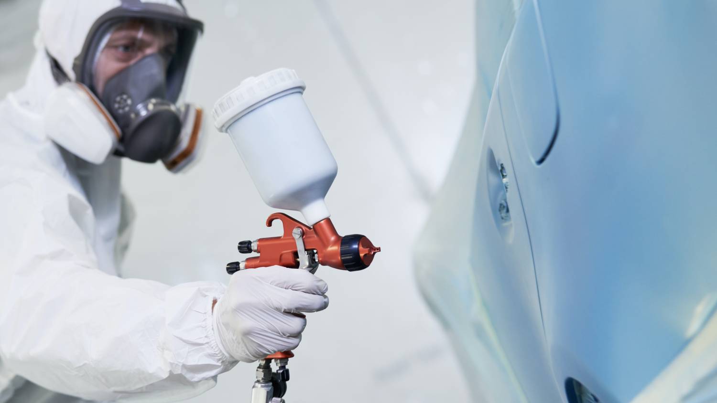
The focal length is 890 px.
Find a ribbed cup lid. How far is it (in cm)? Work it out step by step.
Position in the image: (255, 95)
Edges: (213, 116), (296, 74)
Size in the image = √((296 - 213)² + (116 - 74)²) = 93 px
True size ≈ 9.6 cm
Depth = focal length × true size / size in the image = 890 × 9.6 / 93 = 91.9 cm
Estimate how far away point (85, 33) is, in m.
1.337
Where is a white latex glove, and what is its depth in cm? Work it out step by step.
Position in the image: (265, 311)
Edges: (216, 341), (318, 278)
Size in the image = √((318 - 216)² + (341 - 278)²) = 120 px
True size ≈ 12.7 cm
Depth = focal length × true size / size in the image = 890 × 12.7 / 120 = 94.2 cm
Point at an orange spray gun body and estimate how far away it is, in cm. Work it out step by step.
Position in the image: (305, 251)
Edges: (226, 265), (380, 248)
Size in the image = √((380 - 226)² + (265 - 248)²) = 155 px
True size ≈ 16.6 cm
Depth = focal length × true size / size in the image = 890 × 16.6 / 155 = 95.3 cm
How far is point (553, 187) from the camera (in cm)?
76.9
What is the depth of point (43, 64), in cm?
137.2
